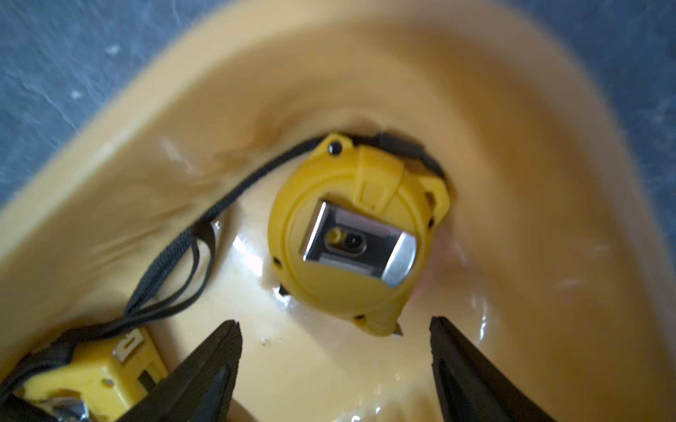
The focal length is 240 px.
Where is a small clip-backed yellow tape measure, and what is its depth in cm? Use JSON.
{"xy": [362, 204], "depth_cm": 7.6}
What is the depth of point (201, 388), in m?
0.071
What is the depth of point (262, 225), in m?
0.108
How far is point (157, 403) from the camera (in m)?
0.059
